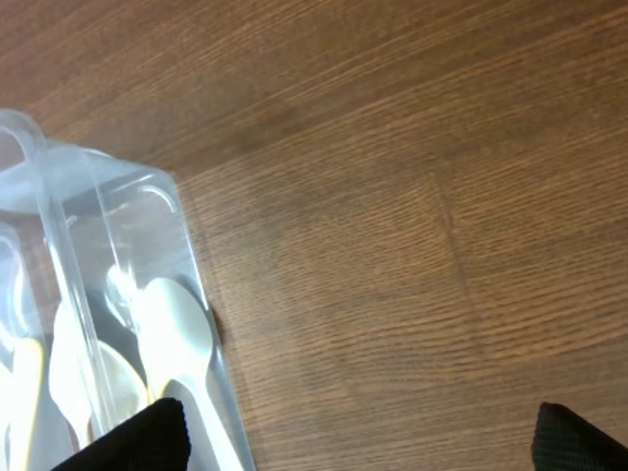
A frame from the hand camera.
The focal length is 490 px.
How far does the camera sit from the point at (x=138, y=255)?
Depth: 308 mm.
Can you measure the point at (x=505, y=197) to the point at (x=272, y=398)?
It's about 166 mm.
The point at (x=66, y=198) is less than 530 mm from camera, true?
Yes
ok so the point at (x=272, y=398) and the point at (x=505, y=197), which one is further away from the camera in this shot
The point at (x=272, y=398) is further away.
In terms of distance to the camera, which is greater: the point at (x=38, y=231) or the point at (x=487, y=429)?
The point at (x=38, y=231) lies farther out.
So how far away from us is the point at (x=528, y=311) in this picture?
Roughly 220 mm.
